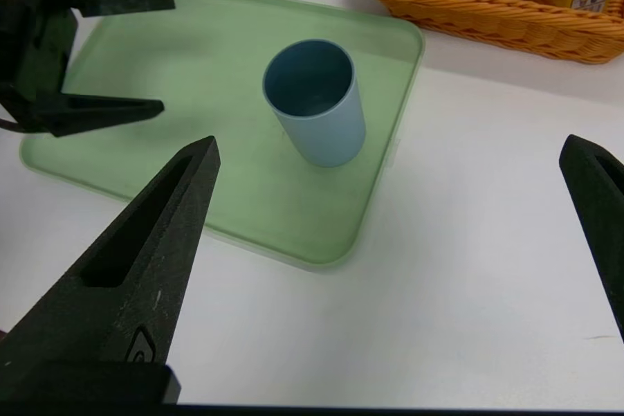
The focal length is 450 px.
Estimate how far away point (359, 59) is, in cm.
46.4
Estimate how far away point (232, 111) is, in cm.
46.1
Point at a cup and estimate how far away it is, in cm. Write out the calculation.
Location: (310, 86)
Edges: (289, 46), (354, 156)
Size in pixels = √((354 − 289)² + (156 − 46)²) = 128 px
True size ≈ 11.2 cm
Distance = focal length × true size / size in pixels = 450 × 11.2 / 128 = 39.4 cm
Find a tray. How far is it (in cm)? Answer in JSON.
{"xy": [187, 55], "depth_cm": 49.9}
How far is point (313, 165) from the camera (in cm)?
42.3
